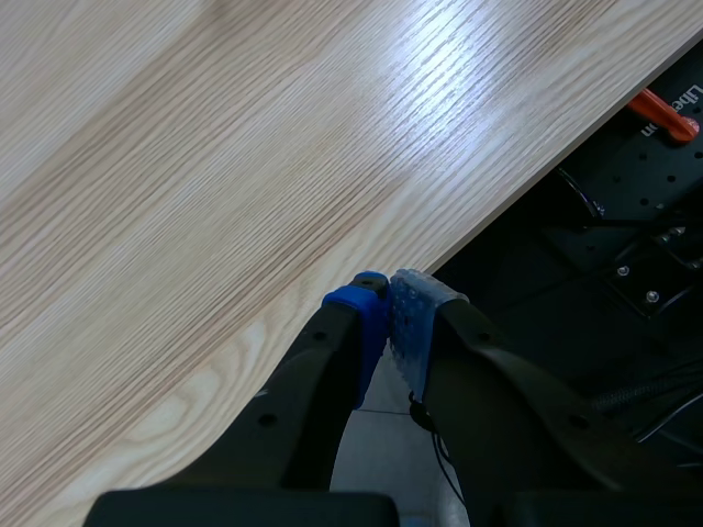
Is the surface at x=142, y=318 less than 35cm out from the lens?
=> Yes.
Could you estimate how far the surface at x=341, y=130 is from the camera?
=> Estimated at 21.5cm.
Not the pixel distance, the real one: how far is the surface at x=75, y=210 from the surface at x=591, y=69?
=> Straight line: 28.0cm.
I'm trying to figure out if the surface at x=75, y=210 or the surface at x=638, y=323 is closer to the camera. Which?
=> The nearer one is the surface at x=75, y=210.
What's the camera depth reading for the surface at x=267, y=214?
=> 21.8cm.
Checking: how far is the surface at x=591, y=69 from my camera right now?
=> Roughly 18.9cm from the viewpoint.
